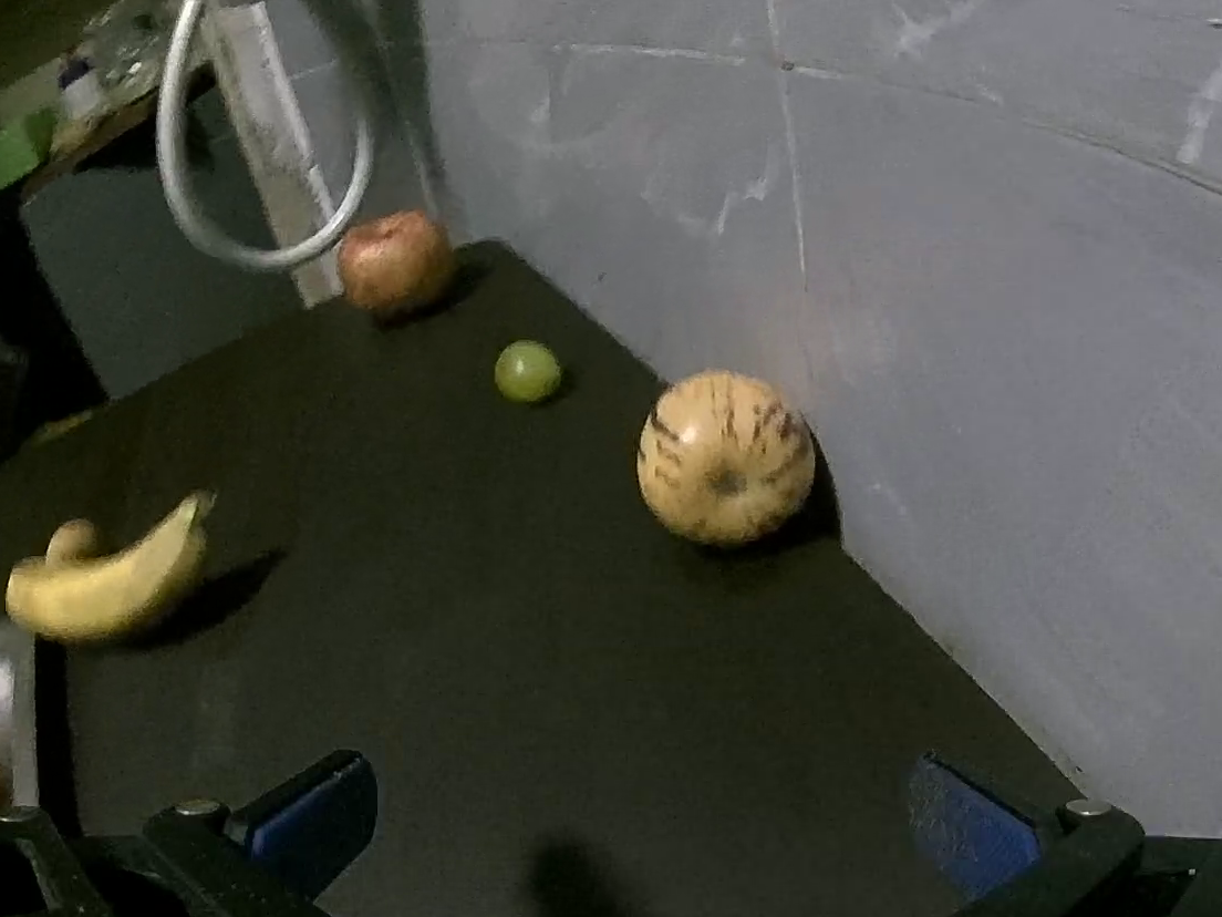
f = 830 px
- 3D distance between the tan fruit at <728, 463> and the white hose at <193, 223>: 54 cm
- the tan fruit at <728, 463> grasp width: 5 cm
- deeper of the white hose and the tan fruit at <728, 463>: the white hose
